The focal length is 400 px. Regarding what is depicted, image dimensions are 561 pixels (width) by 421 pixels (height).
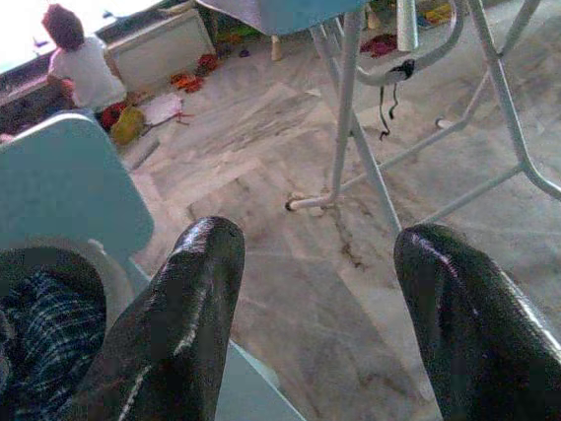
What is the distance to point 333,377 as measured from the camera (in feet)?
2.66

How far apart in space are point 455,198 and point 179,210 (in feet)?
2.80

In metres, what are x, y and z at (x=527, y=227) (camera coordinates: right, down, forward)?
(0.573, 0.039, 0.896)

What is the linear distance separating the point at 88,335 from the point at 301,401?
23.13 inches

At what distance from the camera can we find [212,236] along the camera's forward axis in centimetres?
8.7

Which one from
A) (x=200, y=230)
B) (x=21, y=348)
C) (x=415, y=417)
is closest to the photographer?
(x=200, y=230)

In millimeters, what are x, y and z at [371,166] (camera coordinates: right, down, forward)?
(178, -86, 776)

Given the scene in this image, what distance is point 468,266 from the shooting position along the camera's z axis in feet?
0.23

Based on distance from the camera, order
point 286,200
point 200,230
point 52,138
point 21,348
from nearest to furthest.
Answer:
point 200,230 → point 21,348 → point 52,138 → point 286,200

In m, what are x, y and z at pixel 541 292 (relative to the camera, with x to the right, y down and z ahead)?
(0.534, 0.167, 0.787)

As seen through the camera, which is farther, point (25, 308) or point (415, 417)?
point (415, 417)

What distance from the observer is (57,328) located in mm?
321

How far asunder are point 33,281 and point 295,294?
2.185 ft

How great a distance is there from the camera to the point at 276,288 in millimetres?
1000

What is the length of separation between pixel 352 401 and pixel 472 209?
0.55 metres

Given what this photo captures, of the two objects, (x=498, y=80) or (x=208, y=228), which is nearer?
(x=208, y=228)

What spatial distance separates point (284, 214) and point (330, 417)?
579 mm

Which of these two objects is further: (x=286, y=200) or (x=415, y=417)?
(x=286, y=200)

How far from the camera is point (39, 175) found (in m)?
0.44

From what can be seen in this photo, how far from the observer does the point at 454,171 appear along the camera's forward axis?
1096 millimetres

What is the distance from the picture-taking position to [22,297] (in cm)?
36.8

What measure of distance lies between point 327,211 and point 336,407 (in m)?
0.53

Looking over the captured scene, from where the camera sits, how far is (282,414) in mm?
490
